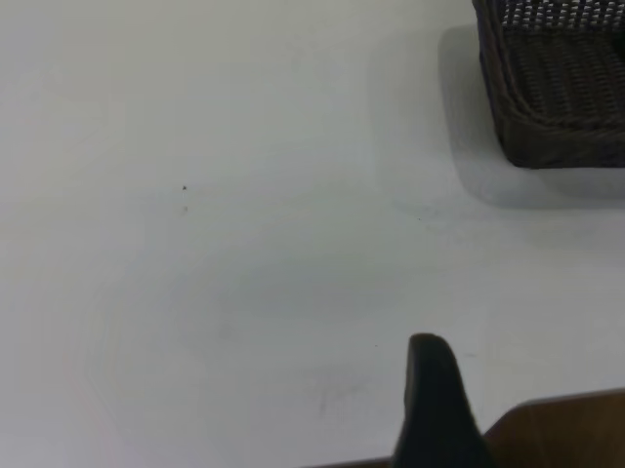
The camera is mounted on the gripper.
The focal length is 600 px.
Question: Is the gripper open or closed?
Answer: It can't be told for sure, because only one dark finger-like shape is visible at the bottom edge.

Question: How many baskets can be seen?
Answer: One

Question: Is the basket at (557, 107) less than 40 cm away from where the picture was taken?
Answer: nope

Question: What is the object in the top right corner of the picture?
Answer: A dark woven basket

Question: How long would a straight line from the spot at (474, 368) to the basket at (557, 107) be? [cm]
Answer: 23.8 cm

